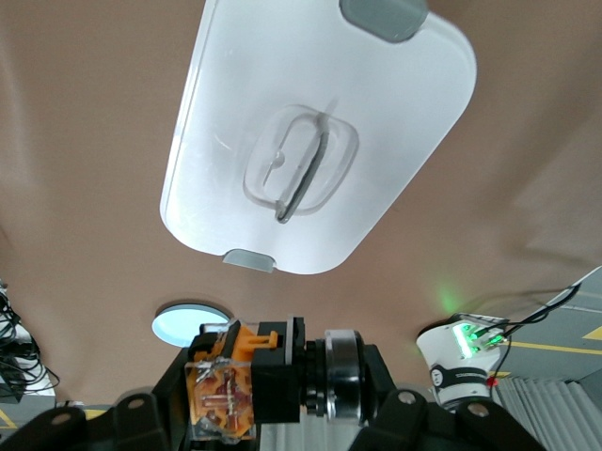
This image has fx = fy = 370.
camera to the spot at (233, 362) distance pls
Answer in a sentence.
From the viewpoint of this photo, the spot at (233, 362) is 12.7cm away.
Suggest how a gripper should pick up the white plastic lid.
Grasp its raised central handle.
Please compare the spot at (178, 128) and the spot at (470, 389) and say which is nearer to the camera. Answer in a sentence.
Measured from the camera, the closer of the spot at (178, 128) and the spot at (470, 389) is the spot at (178, 128).
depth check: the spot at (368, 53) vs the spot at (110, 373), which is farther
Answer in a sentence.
Of the two, the spot at (368, 53) and the spot at (110, 373), the farther is the spot at (110, 373).
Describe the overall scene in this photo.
A white plastic lid with a raised handle and grey end clips lies on a brown surface, with a light blue round object nearby. Black gripper parts and an orange mechanism in a clear housing fill the bottom of the view. Beyond the surface are a white device with a green light, dark cables and a grey floor with yellow lines.
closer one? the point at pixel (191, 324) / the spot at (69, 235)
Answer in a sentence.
Between the point at pixel (191, 324) and the spot at (69, 235), the one more in the foreground is the spot at (69, 235).
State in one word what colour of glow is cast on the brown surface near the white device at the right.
Green
